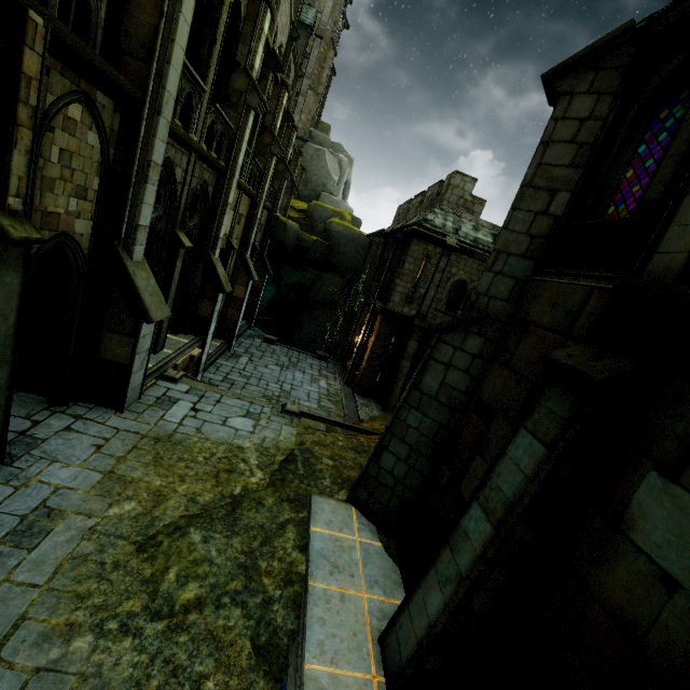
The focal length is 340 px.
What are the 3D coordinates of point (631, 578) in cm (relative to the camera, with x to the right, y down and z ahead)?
(236, 193, 285)

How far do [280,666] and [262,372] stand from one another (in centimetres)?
1526

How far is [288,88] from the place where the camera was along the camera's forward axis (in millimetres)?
17094

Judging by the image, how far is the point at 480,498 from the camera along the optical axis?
13.8 feet

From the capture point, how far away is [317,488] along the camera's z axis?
7.80 metres

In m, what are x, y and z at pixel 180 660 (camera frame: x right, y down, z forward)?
(-1.99, 3.82, 4.18)

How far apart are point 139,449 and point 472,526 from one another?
668 centimetres

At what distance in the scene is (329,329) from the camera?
93.4 feet

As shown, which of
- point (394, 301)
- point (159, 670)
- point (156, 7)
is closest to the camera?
point (159, 670)

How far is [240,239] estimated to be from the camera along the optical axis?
1866 centimetres

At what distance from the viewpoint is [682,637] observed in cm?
243

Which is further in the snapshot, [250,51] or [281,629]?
[250,51]

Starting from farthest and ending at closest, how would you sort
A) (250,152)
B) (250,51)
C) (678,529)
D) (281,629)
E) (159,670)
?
(250,152), (250,51), (281,629), (159,670), (678,529)

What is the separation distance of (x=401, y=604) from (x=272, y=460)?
4588 millimetres

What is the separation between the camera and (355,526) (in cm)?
688

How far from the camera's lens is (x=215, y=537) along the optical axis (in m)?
5.77

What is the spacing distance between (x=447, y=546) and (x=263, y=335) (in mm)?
22781

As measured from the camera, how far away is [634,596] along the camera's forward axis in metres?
2.79

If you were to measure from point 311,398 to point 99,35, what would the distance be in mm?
14743

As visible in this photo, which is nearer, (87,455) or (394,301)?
(87,455)

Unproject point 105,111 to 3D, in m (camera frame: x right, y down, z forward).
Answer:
(-4.30, -4.19, 6.19)

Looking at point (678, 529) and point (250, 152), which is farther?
point (250, 152)

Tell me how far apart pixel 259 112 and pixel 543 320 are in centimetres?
1269
